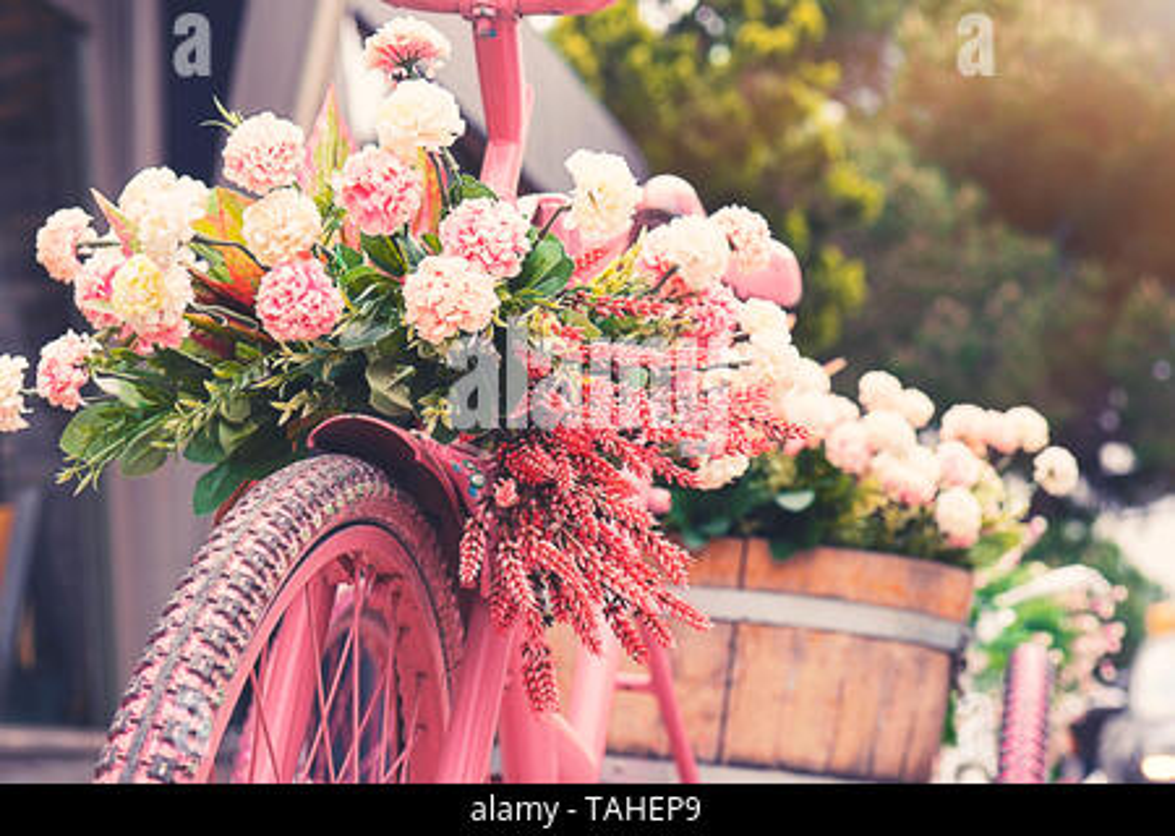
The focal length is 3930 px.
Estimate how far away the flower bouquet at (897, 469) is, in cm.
299.4
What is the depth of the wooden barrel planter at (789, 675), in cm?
298.1
